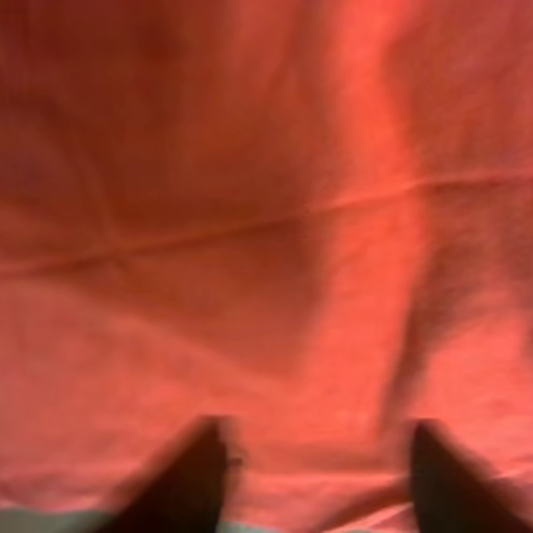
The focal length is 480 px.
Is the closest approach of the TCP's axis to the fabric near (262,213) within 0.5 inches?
nope

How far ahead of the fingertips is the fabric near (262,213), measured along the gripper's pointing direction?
about 6 centimetres

